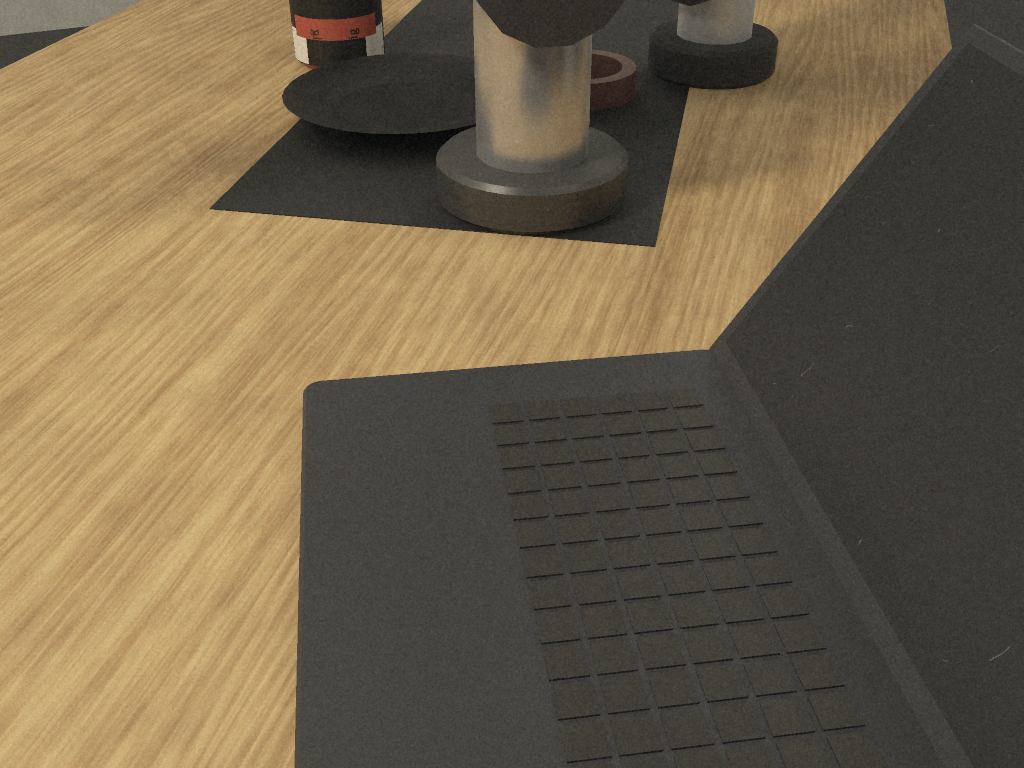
**Question:** Depth estimate for the plate at (387, 94), please.
**Answer:** 1.009 m.

**Question:** Work out whether the laptop at (707, 507) or pixel (205, 250) is the more distant one.
**Answer:** Pixel (205, 250).

**Question:** How far back from the lens is pixel (878, 672)?
**Answer:** 0.430 m.

